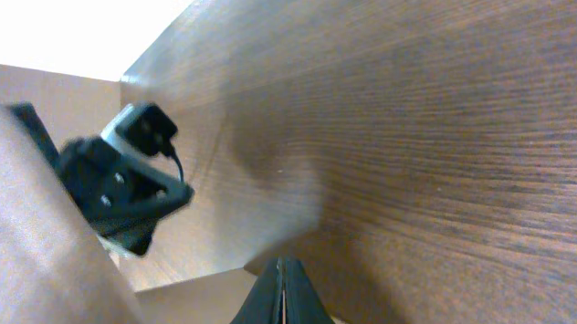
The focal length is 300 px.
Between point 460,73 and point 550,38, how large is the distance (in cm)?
3.2

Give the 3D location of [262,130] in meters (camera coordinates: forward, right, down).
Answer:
(0.267, -0.023, -0.029)

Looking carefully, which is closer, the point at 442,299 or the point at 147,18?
the point at 442,299

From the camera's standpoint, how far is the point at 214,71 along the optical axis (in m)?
0.349

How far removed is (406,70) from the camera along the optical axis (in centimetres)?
15.9

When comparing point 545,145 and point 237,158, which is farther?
point 237,158

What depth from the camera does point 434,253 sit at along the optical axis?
0.480ft

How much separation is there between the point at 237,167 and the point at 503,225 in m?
0.228

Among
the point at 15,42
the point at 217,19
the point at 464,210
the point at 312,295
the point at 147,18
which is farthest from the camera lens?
the point at 15,42

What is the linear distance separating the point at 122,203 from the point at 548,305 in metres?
0.256

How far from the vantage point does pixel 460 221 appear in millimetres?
137

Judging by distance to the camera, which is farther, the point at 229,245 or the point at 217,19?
the point at 217,19

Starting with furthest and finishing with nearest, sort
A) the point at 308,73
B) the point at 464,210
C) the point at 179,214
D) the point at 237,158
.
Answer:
the point at 179,214 > the point at 237,158 > the point at 308,73 > the point at 464,210

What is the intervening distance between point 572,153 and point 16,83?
3.100 ft

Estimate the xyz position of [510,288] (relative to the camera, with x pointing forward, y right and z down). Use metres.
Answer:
(0.122, 0.091, 0.052)

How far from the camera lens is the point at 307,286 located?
7.1 cm

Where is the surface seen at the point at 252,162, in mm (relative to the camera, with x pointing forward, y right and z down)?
(279, -34, 0)

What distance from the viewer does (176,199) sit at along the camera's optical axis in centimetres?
21.7

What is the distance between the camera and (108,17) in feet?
1.796

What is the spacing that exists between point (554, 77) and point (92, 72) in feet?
2.946

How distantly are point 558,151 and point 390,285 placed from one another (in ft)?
0.331

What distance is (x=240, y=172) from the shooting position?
296mm

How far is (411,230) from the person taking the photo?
15.6cm
